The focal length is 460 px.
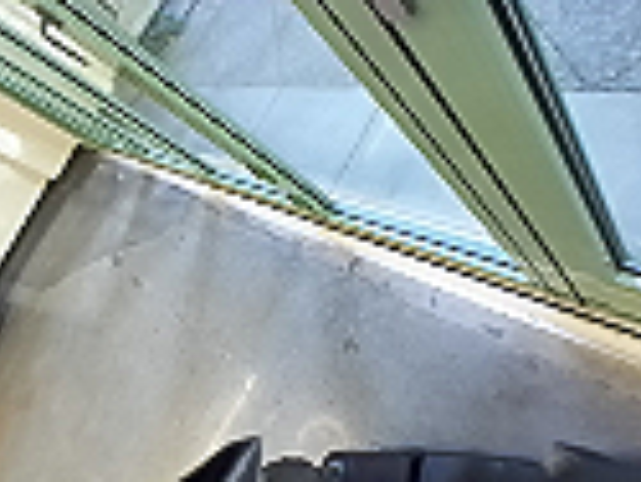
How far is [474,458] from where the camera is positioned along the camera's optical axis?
34.35 inches

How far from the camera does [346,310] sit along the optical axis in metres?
1.52

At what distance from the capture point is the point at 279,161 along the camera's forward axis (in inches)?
56.96

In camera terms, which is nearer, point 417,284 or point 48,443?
point 417,284

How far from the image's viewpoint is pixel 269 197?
191.6cm

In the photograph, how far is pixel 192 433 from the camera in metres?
1.74

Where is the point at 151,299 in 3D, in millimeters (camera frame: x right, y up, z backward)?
(-842, -296, -2358)

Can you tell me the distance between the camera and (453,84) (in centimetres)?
52.2

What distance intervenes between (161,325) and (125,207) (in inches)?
46.71

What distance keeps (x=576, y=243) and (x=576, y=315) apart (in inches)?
15.14

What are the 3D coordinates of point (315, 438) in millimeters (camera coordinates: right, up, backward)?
(-14, -589, -1381)

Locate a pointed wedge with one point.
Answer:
[233, 464]

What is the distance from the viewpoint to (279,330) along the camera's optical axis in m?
1.67

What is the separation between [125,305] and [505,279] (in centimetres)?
202.8

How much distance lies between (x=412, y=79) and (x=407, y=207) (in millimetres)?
960

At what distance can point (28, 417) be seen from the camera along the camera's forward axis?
8.766 ft

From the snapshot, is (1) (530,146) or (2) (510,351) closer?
(1) (530,146)
